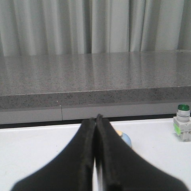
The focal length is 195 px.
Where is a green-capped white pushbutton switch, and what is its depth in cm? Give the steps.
Position in the image: (183, 124)
Edges: (183, 104), (183, 141)
Size in pixels = 141 - 104 = 37 px
True size ≈ 8.5 cm
Distance = focal length · true size / size in pixels = 195 · 8.5 / 37 = 44.8 cm
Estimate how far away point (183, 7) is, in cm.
113.7
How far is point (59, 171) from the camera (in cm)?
6.6
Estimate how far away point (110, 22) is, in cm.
110.0
